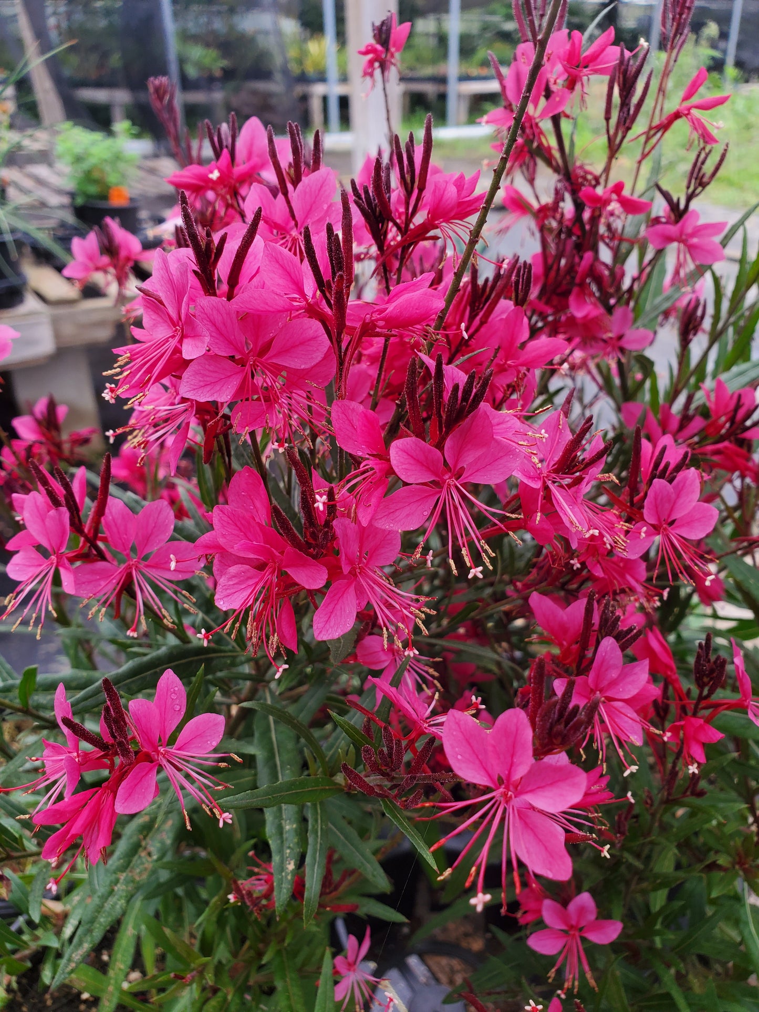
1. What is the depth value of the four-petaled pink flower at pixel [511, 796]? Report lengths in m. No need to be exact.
The four-petaled pink flower at pixel [511, 796] sits about 0.24 m away.
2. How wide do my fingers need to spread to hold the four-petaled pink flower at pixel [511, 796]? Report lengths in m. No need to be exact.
Probably around 0.04 m.
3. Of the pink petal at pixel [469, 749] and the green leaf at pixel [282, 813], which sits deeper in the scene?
The more distant is the green leaf.
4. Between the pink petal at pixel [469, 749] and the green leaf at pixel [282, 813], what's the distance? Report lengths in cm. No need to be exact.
Roughly 9 cm.
